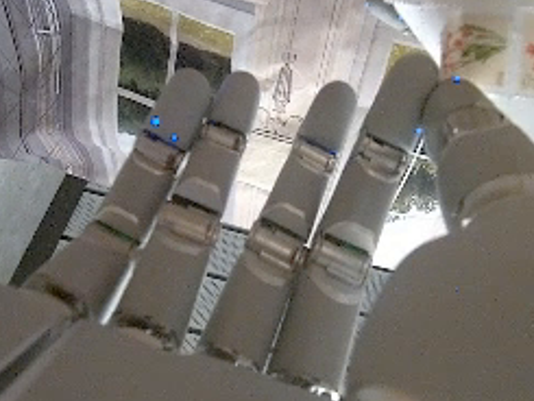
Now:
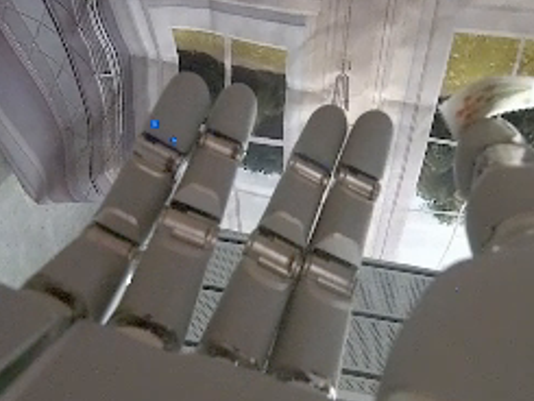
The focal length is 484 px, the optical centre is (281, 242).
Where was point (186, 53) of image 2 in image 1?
[132, 22]
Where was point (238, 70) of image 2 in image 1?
[184, 47]
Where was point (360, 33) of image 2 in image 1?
[306, 30]
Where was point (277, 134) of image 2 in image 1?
hidden
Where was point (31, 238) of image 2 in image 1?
out of view
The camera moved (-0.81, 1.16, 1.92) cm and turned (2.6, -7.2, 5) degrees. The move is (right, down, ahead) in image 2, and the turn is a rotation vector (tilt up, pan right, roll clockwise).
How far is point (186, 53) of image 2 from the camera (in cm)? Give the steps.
Same point in image 1: (132, 22)
Lens distortion: small, but non-square pixels can throw off triangulation
Depth by eye ≈ 66.5 cm
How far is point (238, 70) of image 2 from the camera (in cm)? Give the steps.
Same point in image 1: (184, 47)
Lens distortion: small, but non-square pixels can throw off triangulation
Depth by eye ≈ 64.6 cm
